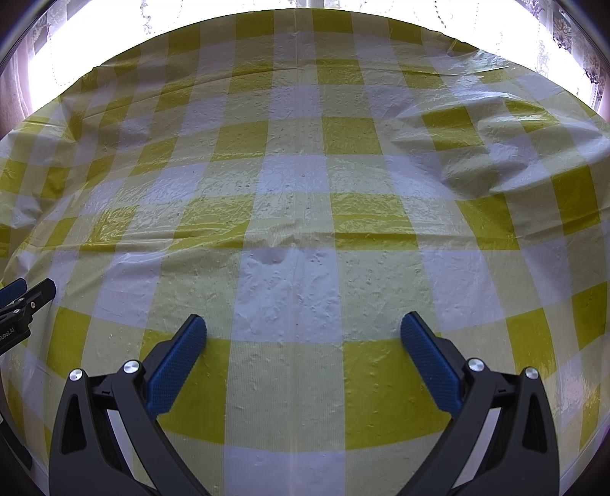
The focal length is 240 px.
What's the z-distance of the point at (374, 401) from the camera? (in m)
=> Approximately 0.091 meters
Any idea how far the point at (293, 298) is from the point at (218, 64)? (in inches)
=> Approximately 13.1 inches
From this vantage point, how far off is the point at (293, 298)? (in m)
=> Approximately 0.125 meters
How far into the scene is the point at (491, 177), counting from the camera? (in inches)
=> Approximately 6.3 inches
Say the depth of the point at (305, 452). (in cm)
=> Approximately 7.8 centimeters
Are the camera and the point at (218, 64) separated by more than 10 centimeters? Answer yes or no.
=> Yes
